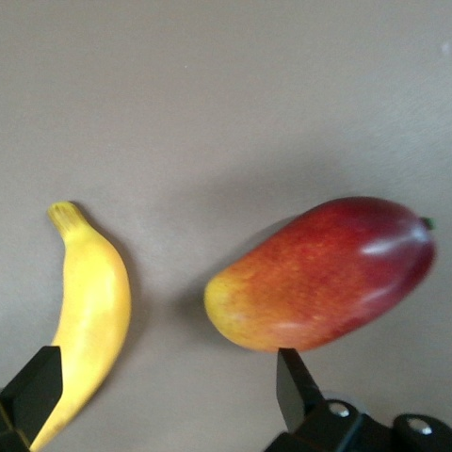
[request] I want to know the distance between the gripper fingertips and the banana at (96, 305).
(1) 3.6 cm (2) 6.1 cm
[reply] 2
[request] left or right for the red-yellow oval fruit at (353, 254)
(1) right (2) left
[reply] 1
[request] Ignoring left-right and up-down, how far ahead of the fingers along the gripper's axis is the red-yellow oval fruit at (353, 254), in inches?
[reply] 0.4 in.
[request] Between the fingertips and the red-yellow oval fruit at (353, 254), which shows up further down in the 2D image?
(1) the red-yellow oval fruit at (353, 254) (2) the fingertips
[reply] 2
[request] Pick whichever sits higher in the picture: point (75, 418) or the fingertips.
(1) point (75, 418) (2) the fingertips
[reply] 2
